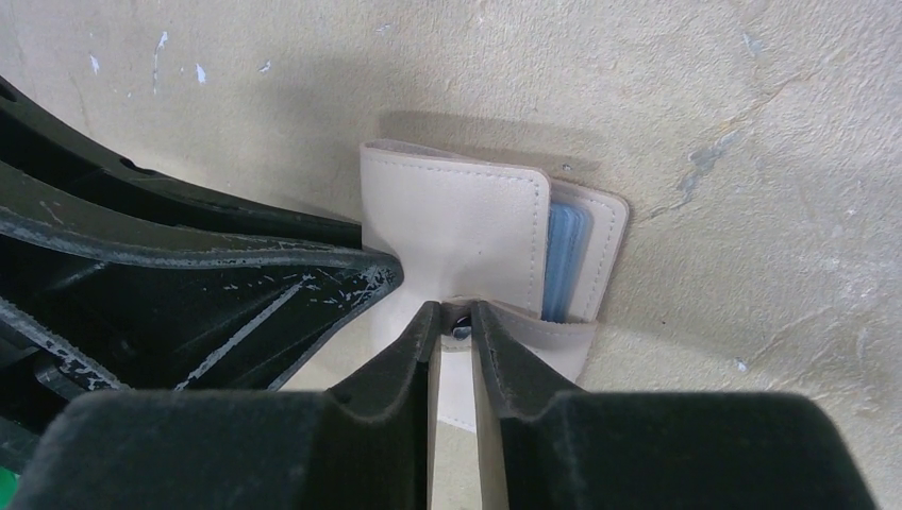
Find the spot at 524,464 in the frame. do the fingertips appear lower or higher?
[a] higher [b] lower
a
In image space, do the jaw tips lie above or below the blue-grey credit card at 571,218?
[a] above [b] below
b
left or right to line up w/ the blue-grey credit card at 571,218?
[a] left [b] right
b
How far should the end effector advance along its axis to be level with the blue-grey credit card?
13 mm.
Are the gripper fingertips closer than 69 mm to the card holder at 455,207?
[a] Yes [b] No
a
